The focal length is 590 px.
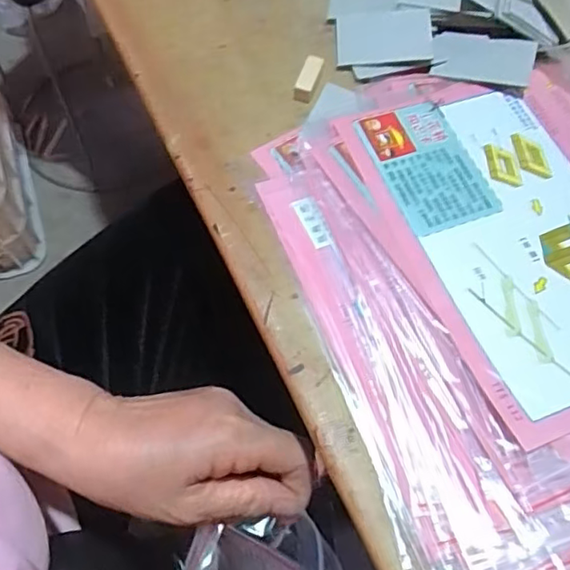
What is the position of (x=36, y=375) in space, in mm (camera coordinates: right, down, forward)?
(-128, 47, 307)

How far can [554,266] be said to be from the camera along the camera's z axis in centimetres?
31.6

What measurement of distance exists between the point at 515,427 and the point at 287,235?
0.491 ft

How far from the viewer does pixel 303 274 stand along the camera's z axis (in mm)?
316

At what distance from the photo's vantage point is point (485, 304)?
30.4cm

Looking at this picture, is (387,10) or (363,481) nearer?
(363,481)

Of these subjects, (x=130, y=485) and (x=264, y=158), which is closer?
(x=130, y=485)

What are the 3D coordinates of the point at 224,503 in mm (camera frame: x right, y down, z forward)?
(-31, 112, 305)

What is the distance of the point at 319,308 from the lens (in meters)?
0.308

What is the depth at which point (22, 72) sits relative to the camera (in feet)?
4.455

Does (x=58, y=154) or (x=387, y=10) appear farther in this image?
(x=58, y=154)

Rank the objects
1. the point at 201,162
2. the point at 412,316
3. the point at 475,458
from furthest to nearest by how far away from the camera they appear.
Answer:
the point at 201,162 → the point at 412,316 → the point at 475,458

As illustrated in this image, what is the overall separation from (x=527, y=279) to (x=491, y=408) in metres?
0.076

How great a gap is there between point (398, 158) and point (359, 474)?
0.179 metres

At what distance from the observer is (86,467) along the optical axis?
0.292 meters

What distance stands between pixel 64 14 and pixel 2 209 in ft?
2.223

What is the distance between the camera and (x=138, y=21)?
39.8 centimetres

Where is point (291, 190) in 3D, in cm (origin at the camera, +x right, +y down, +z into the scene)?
(0.3, -5.4, 33.9)

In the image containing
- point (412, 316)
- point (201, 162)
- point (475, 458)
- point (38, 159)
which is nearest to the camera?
point (475, 458)

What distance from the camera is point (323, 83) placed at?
37.6 centimetres

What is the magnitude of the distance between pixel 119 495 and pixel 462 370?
0.178 m

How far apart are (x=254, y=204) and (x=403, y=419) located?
5.62 inches

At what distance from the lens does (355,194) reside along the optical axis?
33.8cm
